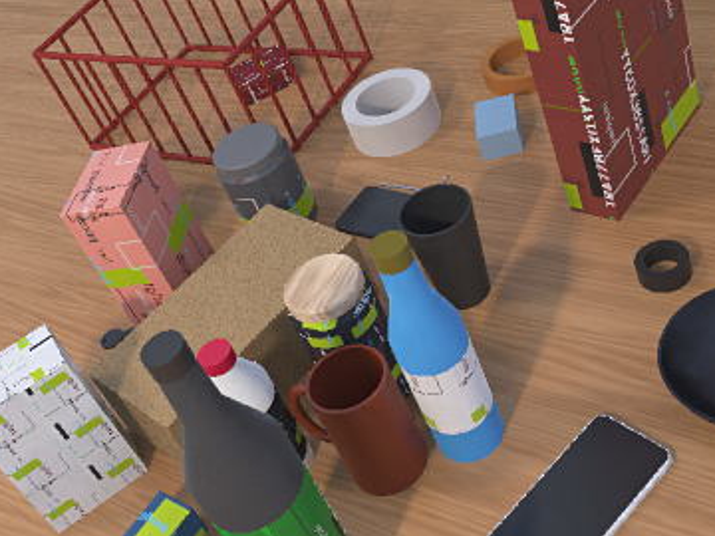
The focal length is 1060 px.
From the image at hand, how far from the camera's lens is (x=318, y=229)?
41.67 inches

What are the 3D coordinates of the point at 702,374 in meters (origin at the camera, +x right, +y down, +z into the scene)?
(0.284, 0.087, 0.879)

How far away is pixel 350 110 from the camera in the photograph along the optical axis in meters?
1.258

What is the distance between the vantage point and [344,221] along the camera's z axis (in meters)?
1.176

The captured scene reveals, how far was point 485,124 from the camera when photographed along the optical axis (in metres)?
1.174

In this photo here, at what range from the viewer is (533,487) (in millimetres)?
858

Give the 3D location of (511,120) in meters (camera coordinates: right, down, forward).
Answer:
(0.171, -0.165, 1.163)

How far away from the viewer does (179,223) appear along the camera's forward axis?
3.710 ft

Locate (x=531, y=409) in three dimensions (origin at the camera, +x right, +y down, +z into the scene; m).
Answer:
(0.150, 0.121, 0.922)

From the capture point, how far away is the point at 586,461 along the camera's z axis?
0.858 metres

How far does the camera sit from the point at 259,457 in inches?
28.18

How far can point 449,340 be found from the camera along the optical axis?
0.815 metres
